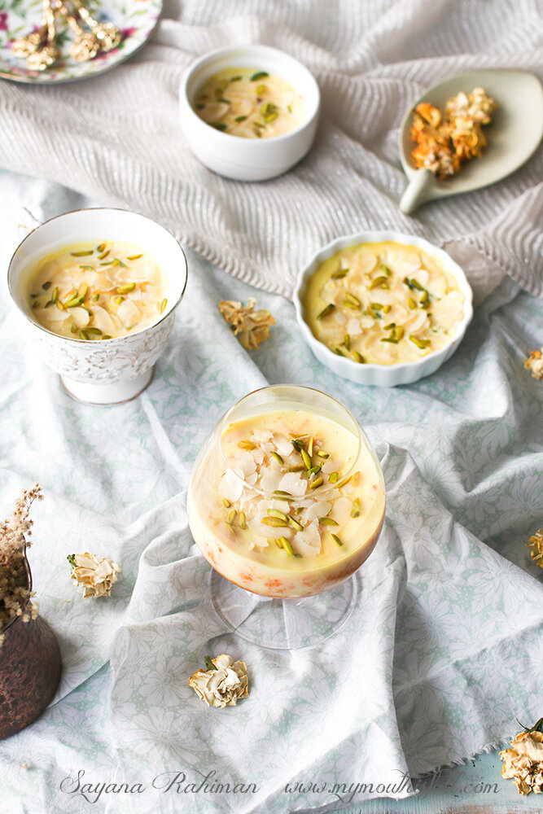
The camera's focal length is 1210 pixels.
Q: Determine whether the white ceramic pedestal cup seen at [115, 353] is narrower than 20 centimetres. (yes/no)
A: Yes
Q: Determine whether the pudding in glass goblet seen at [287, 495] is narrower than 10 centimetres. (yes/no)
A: Yes
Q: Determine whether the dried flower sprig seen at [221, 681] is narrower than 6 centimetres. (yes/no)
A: Yes
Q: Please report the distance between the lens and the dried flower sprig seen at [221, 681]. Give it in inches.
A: 22.0 inches
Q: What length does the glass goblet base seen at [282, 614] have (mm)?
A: 64 millimetres
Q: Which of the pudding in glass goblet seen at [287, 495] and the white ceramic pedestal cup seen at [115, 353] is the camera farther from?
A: The white ceramic pedestal cup
